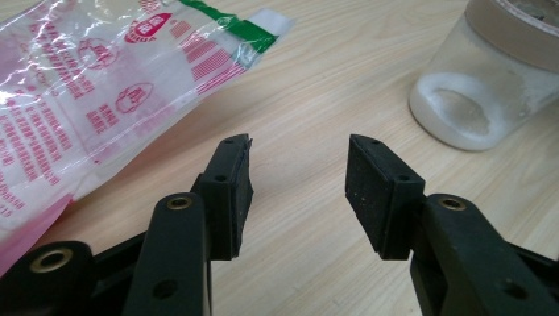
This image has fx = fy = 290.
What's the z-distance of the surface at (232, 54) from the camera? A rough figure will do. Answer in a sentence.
The distance from the camera to the surface at (232, 54) is 14 centimetres.
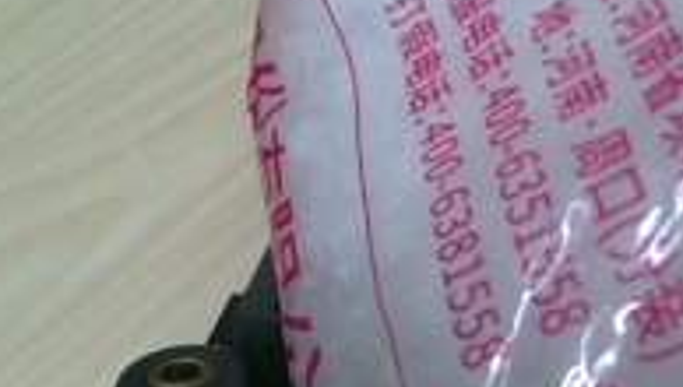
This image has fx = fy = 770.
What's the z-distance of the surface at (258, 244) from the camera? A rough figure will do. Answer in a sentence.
The distance from the camera to the surface at (258, 244) is 17 centimetres.
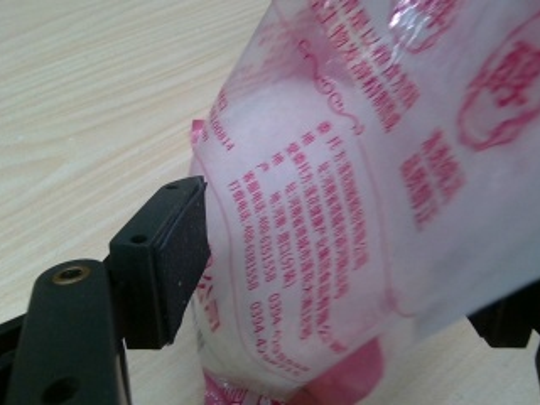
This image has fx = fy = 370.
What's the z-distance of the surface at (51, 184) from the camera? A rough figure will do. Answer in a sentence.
The distance from the camera to the surface at (51, 184) is 18 centimetres.
